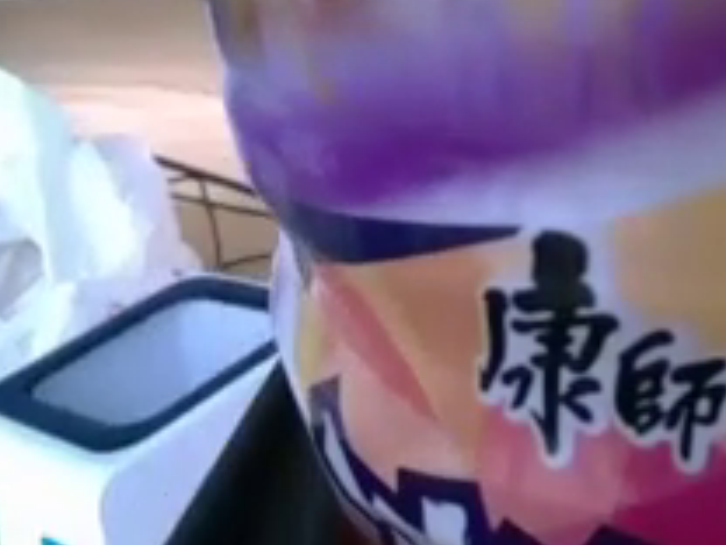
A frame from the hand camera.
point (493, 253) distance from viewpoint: 0.067 metres
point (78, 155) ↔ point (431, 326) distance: 0.516 metres
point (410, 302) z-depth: 0.072 metres
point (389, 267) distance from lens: 0.072 metres
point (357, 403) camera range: 0.080 metres
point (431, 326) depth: 0.072 metres
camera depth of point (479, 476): 0.075 metres
